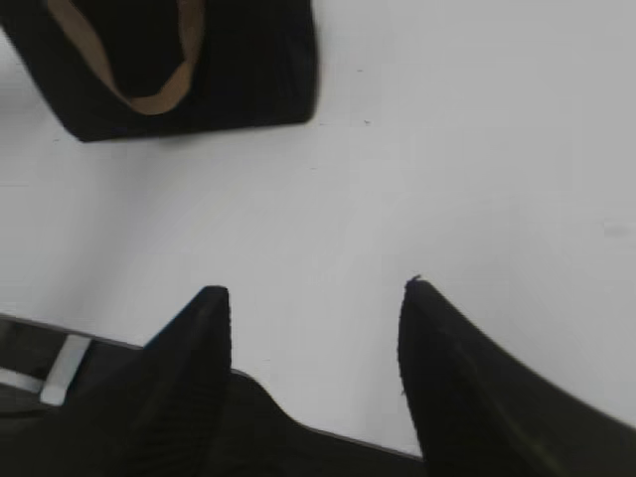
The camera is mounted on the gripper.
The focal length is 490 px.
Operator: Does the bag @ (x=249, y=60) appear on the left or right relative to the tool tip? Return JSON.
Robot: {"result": "left"}
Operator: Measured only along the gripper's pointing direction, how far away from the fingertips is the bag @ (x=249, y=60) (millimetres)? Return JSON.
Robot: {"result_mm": 335}
